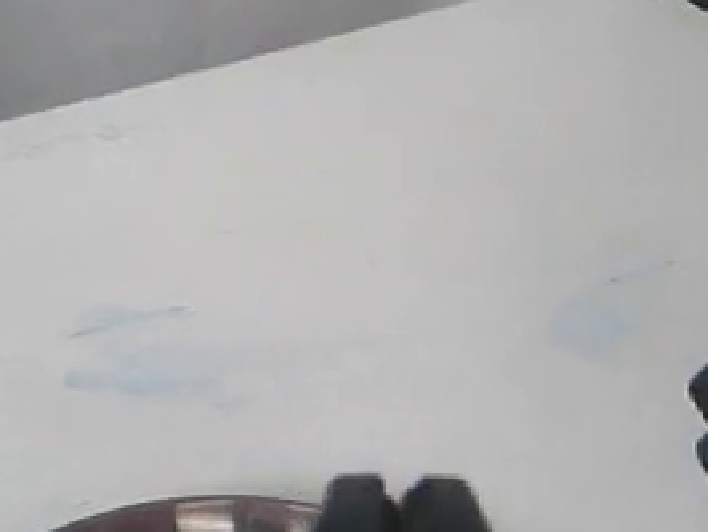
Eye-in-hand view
Tell me whether the point at (706,525) is closer to the camera than the point at (552,27). Answer in JSON.
Answer: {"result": true}
